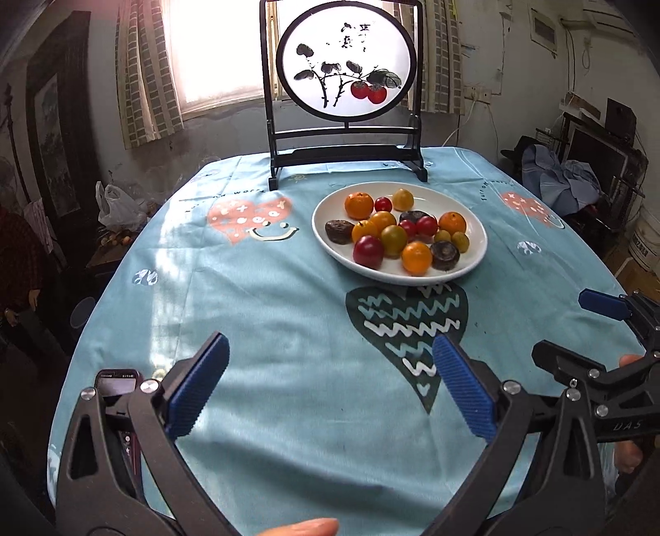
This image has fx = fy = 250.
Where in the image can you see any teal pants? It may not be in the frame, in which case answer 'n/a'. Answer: n/a
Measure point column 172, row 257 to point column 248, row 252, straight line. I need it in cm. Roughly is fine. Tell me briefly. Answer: Around 13 cm, point to point.
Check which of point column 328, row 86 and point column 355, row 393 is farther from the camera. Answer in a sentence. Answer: I think point column 328, row 86.
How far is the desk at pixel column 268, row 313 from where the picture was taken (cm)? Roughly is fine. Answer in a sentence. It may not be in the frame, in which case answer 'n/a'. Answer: The desk at pixel column 268, row 313 sits about 27 cm away.
